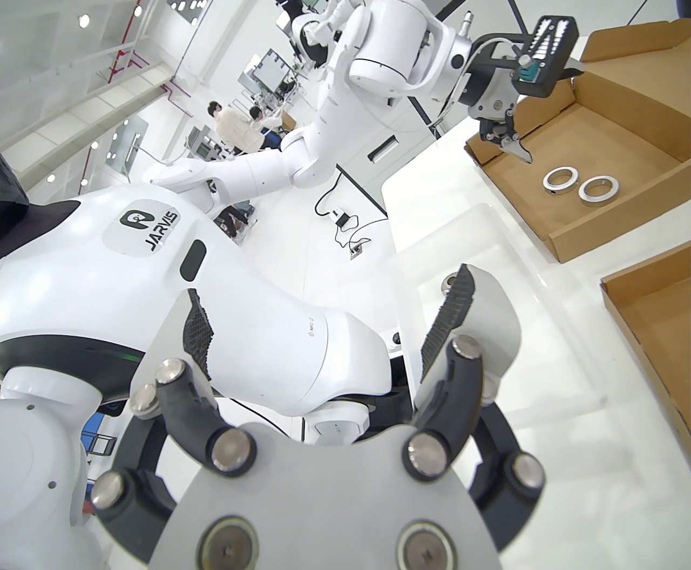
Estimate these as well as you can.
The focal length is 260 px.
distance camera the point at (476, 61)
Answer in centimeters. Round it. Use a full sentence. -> The point at (476, 61) has a depth from the camera of 28 cm.
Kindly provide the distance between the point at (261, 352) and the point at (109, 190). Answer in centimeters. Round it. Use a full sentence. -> The distance separating the point at (261, 352) and the point at (109, 190) is roughly 30 cm.
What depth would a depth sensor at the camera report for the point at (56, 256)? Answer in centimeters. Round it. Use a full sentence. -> In camera coordinates, the point at (56, 256) has a depth of 26 cm.
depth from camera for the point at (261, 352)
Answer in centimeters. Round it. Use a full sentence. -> Judging by eye, the point at (261, 352) is 39 cm from the camera.
